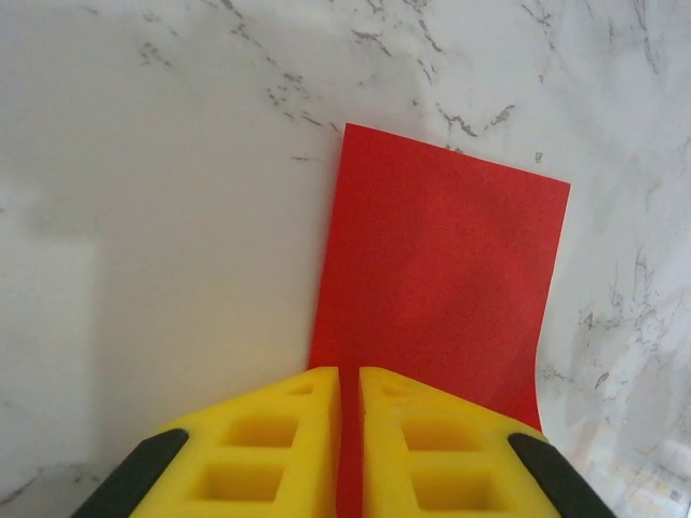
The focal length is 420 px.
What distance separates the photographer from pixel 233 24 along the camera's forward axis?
66mm

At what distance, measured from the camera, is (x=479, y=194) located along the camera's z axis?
11.0cm

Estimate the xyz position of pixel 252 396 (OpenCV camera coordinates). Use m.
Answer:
(-0.016, 0.025, 0.075)

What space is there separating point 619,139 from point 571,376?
9.5 centimetres

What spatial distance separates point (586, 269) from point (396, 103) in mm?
117

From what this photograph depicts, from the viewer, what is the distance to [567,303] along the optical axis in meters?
0.158

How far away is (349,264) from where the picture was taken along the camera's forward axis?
0.291 feet

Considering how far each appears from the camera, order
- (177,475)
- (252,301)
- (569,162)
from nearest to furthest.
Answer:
(177,475)
(252,301)
(569,162)

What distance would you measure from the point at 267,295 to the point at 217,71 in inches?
1.52

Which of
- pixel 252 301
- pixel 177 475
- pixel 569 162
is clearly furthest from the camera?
pixel 569 162

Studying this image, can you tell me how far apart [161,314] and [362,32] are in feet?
0.206

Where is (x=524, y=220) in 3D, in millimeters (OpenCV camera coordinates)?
(54, -11, 126)

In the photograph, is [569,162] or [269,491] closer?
[269,491]

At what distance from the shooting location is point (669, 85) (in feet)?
0.584

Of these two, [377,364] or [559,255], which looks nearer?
[377,364]

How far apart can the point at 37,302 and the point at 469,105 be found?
0.096 m

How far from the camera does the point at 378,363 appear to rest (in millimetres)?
99

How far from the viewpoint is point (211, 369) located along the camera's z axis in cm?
7.5

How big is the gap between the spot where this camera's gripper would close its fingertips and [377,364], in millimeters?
9

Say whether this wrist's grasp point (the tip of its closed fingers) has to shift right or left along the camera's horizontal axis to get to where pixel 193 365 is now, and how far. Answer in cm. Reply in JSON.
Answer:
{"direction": "left", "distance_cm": 2.7}

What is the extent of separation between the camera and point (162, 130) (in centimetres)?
6.2

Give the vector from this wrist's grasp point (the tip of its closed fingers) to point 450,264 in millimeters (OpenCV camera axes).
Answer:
(26, -28, 13)

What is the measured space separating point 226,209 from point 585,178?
0.131 meters

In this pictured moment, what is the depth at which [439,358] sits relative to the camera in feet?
0.372

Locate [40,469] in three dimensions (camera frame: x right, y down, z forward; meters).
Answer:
(-0.044, 0.031, 0.061)

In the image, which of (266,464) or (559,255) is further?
(559,255)

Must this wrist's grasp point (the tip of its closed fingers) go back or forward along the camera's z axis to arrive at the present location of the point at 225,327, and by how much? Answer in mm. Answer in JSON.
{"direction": "back", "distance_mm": 20}
